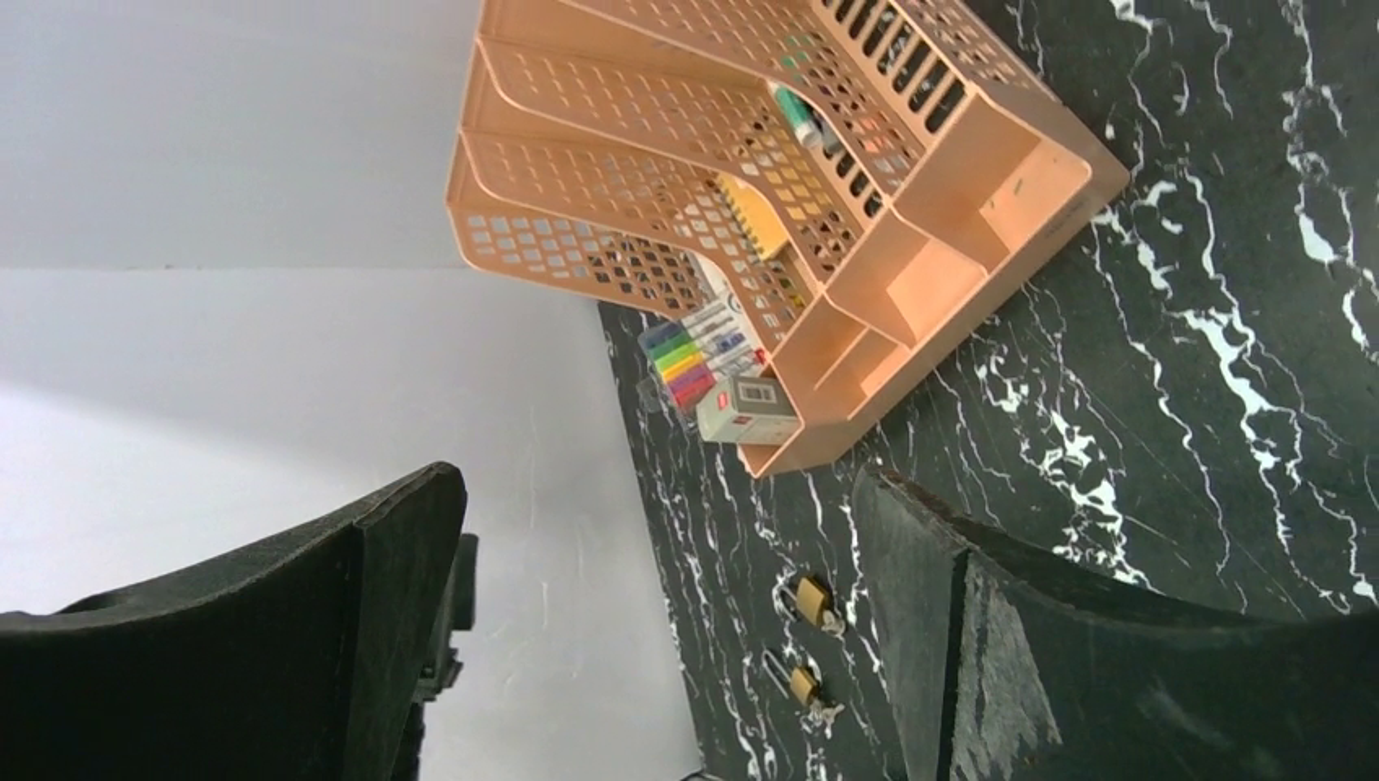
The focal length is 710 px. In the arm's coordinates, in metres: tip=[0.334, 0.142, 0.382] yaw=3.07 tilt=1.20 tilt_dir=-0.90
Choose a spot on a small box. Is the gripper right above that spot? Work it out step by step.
Small box: at (743, 414)
Going straight down, the gripper lands at: (1324, 384)
Error right in the picture ≈ -0.301 m
Error up in the picture ≈ -0.042 m
Picture right, in the arm's axes = (cos(yaw), sin(yaw)) = (cos(3.07), sin(3.07)) = (-0.997, 0.072)
Picture up, in the arm's axes = (-sin(yaw), cos(yaw)) = (-0.072, -0.997)
Move = error right * picture right + error up * picture up = -0.301 * (-0.997, 0.072) + (-0.042) * (-0.072, -0.997) = (0.303, 0.020) m
Goal = tip + move = (0.334, 0.142) + (0.303, 0.020) = (0.637, 0.162) m
Distance to move = sqrt(0.303^2 + 0.020^2) = 0.304 m
Lined up (within 0.02 m)? 0.304 >= 0.02, so no
